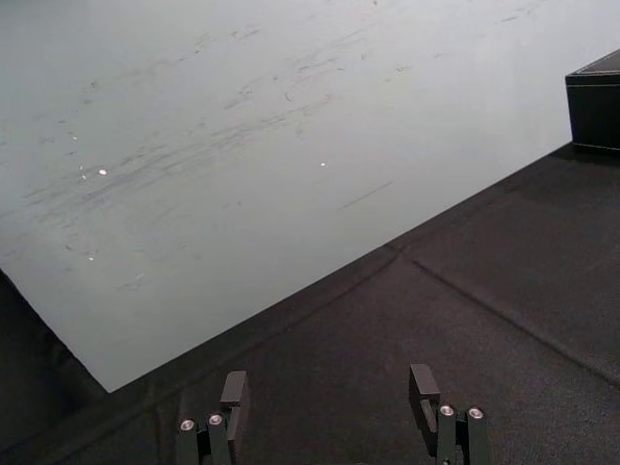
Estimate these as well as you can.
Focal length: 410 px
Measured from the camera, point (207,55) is 61.1 cm away.
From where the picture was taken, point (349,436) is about 34.9 cm away.
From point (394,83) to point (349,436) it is 56.7 cm.
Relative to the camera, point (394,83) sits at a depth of 70.3 cm.
